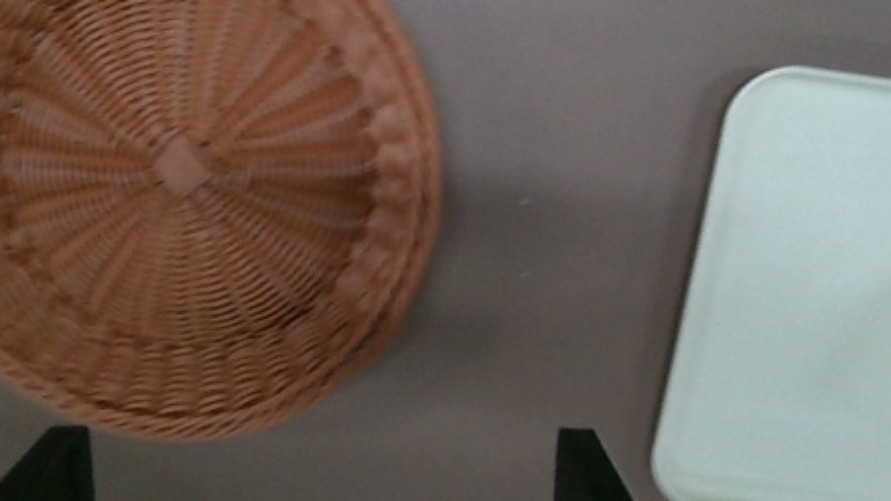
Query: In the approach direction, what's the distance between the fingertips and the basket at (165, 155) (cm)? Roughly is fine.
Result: 29cm.
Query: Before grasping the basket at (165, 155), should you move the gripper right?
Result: No.
